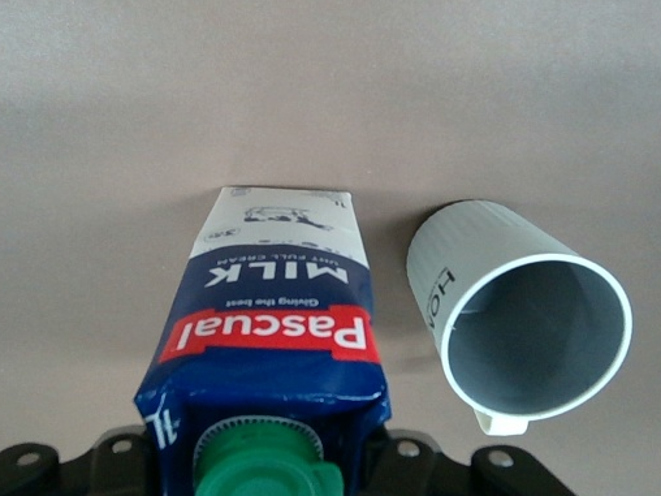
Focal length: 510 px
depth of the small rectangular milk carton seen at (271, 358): 0.126 meters.
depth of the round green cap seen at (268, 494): 0.114 meters.
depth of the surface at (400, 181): 0.293 meters.
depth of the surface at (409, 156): 0.288 meters.
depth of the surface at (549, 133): 0.288 meters.
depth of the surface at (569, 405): 0.238 meters.
